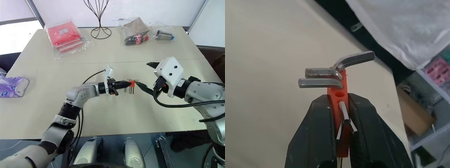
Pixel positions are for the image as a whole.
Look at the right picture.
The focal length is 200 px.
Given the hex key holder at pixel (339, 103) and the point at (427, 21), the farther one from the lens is the point at (427, 21).
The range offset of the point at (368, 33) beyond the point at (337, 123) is 0.54 m.
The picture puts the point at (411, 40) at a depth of 0.56 m.
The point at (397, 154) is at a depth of 0.07 m.
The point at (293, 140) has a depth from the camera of 0.07 m.
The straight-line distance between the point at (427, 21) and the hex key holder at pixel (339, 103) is 0.53 m.
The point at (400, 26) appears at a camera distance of 0.56 m.
